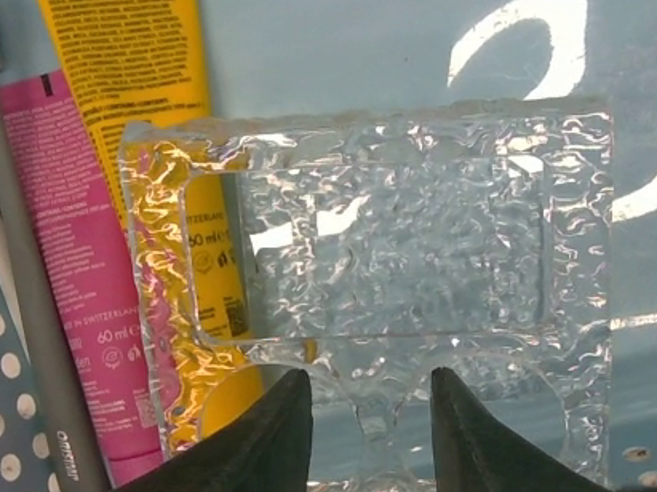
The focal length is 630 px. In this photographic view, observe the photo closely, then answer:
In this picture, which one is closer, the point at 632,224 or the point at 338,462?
the point at 632,224

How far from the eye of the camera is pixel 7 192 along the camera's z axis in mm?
212

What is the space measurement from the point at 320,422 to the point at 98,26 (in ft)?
0.475

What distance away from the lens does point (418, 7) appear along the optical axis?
0.661 ft

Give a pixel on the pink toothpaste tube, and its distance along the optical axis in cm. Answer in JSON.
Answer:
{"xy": [63, 235], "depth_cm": 21.1}

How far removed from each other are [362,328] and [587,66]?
0.109 meters

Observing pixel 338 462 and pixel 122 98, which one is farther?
pixel 338 462

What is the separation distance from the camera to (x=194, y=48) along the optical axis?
0.671 feet

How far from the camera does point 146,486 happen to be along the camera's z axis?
83 mm

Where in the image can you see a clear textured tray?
(406, 235)

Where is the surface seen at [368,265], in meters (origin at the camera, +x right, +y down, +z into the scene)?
(0.012, 0.006, 0.192)

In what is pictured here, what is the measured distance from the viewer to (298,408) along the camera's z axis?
12.4 centimetres

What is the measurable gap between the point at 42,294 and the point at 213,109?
0.082m

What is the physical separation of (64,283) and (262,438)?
0.133m

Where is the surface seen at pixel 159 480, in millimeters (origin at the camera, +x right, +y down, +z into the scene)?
(-23, 32, 85)

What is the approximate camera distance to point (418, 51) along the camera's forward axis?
20.3cm

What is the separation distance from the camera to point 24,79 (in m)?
0.222

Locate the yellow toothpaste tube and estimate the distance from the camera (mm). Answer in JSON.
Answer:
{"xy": [119, 27], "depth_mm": 200}

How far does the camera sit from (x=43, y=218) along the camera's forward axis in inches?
8.39
